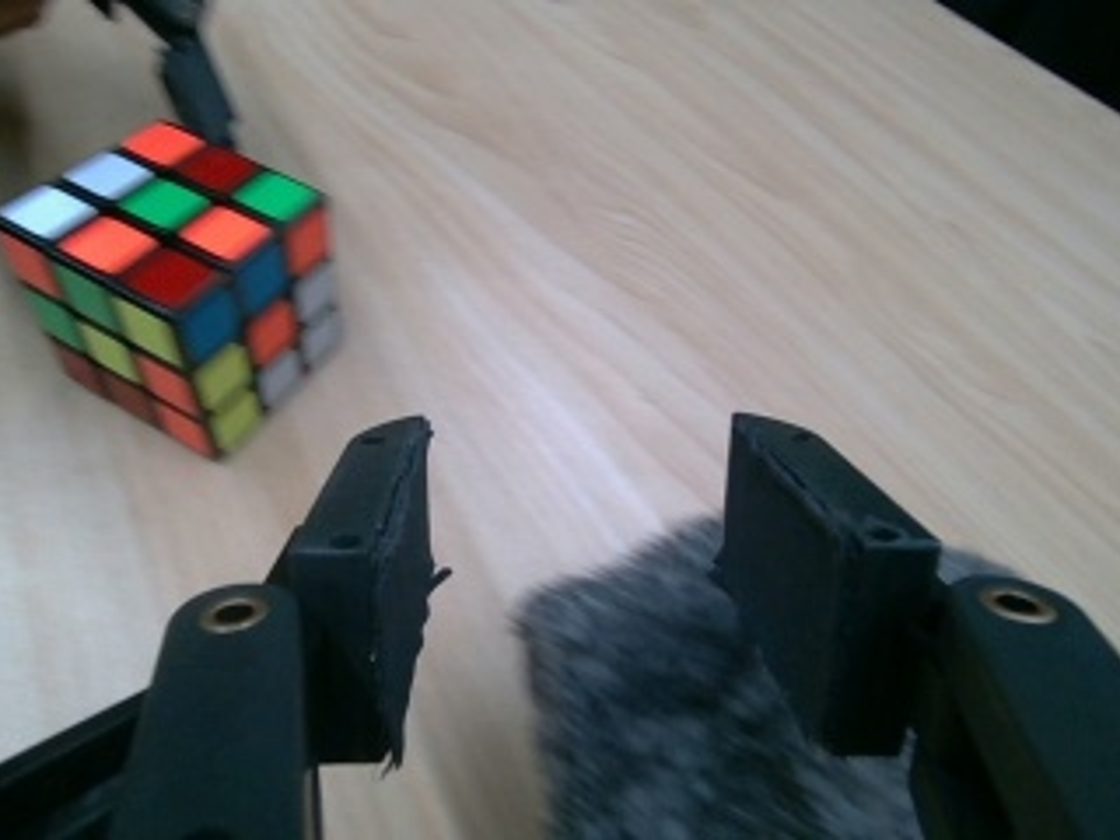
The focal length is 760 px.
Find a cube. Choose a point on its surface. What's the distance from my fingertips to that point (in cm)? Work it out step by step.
Where the fingertips would meet: at (577, 464), depth ≈ 11.2 cm
Cube: at (166, 246), depth ≈ 17.8 cm
Forward = object depth − fingertip depth = 17.8 − 11.2 = 6.6 cm
Right of the fingertips ≈ -9.1 cm
Down from the fingertips ≈ -4.7 cm
Total distance = √(forward² + right² + down²) = √(6.6² + (-9.1)² + (-4.7)²) = 12.2 cm
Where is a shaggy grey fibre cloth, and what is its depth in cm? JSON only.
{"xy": [656, 764], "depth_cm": 17.2}
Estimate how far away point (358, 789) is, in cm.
16.4
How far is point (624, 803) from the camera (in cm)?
16.7
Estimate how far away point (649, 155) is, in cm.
32.8
